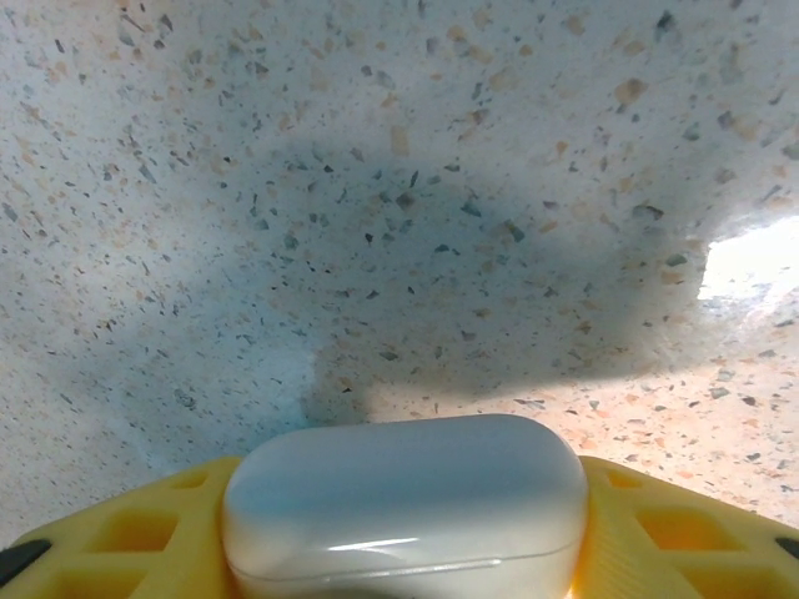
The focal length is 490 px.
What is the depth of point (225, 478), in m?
0.082
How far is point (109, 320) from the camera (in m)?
0.146
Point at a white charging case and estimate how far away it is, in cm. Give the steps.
Pixel: (445, 508)
Edge pixels: (224, 506), (586, 506)
Apparent size = 586 - 224 = 362 px
True size: about 5.2 cm
Distance from the camera = focal length * true size / apparent size = 490 * 5.2 / 362 = 7.0 cm
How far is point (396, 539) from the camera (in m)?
0.065
